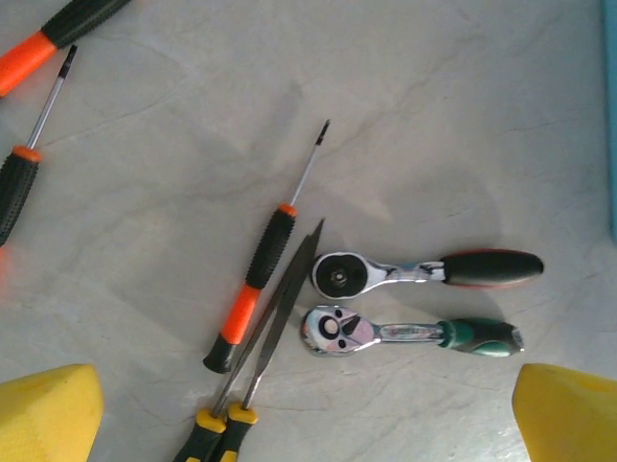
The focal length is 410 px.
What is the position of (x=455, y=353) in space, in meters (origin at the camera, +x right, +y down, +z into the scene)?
(0.096, 0.080, 0.268)

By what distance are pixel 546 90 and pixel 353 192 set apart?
142mm

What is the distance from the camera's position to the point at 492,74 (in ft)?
0.801

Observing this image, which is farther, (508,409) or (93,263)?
(508,409)

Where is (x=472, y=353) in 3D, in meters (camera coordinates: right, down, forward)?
(0.101, 0.076, 0.252)

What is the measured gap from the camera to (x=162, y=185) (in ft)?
0.670

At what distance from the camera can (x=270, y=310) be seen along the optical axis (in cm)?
22.8

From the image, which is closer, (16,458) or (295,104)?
(16,458)

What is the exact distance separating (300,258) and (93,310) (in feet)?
0.359

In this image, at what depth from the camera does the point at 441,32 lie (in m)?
0.232

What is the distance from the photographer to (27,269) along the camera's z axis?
0.193 m

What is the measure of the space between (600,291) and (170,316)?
0.962ft

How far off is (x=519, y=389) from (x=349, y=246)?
0.148 m

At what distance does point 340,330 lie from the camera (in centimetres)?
22.4

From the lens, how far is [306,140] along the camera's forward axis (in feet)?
0.723

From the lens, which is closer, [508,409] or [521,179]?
[521,179]

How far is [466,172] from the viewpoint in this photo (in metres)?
0.250

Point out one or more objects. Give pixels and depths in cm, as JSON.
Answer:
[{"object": "black-handled ratchet", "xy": [426, 271], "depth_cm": 24.6}, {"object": "orange-and-black screwdriver", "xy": [258, 287], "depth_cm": 21.6}, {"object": "green-handled ratchet", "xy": [410, 335], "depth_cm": 24.2}]
